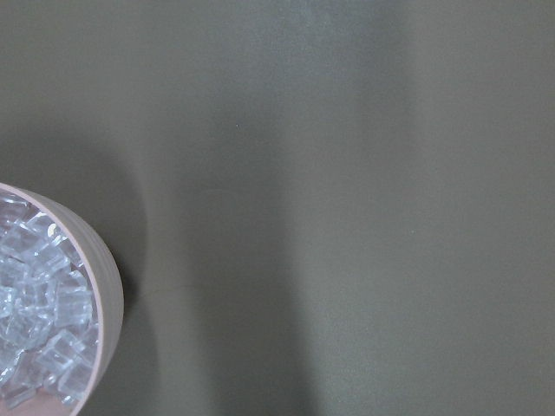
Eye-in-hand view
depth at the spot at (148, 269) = 36.5 centimetres
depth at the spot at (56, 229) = 29.5 centimetres
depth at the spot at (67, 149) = 36.8 centimetres
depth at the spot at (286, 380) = 35.6 centimetres
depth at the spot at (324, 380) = 35.2 centimetres
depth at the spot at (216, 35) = 34.9 centimetres
